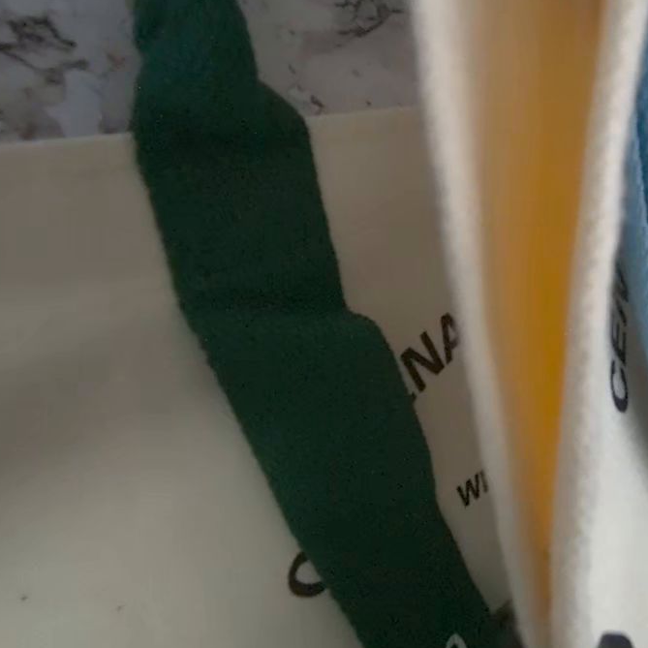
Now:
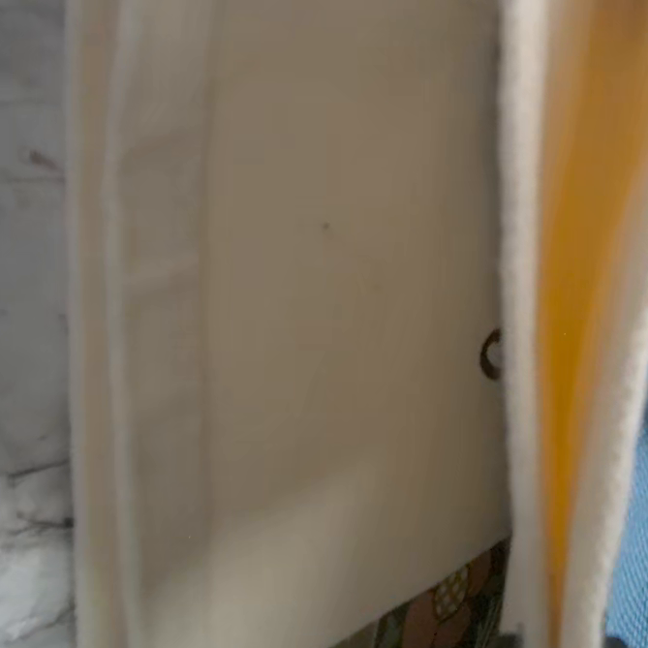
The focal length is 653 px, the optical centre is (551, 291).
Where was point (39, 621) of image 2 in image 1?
out of view
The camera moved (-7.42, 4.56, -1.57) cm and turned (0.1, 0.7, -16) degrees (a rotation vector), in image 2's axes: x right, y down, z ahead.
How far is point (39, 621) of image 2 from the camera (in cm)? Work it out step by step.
In image 1: out of view, so can't triangulate
Depth: about 10.2 cm
